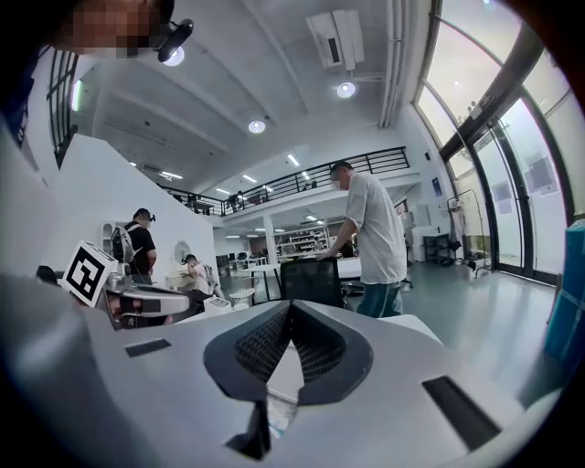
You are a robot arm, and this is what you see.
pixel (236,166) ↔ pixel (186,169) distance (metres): 3.06
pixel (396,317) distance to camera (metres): 0.45
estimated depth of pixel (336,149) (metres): 4.45
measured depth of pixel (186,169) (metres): 6.07
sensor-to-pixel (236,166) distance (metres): 6.16
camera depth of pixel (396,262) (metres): 0.78
